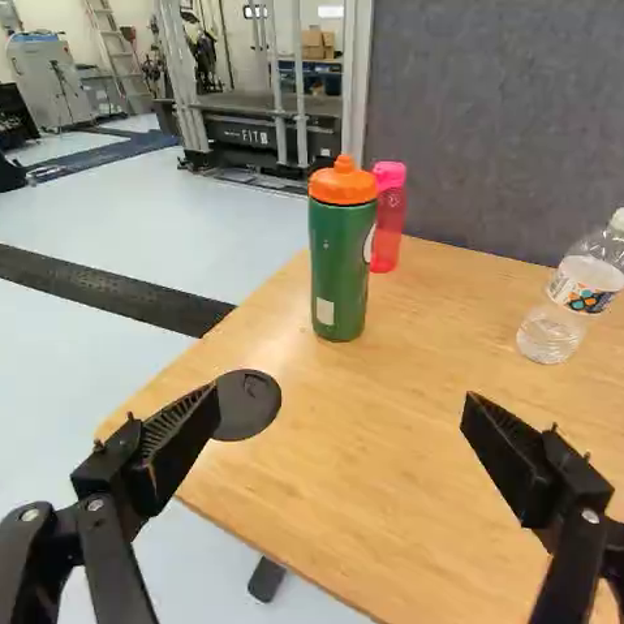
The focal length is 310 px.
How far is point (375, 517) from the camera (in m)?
0.267
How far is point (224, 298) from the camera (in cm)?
163.0
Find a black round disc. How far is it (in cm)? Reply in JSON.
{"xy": [248, 405], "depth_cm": 34.5}
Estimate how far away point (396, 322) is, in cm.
46.0
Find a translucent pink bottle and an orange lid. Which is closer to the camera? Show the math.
Translucent pink bottle: at (388, 228), depth ≈ 50.6 cm
Orange lid: at (343, 185), depth ≈ 29.5 cm
Comparison: 29.5 < 50.6
Closer: orange lid
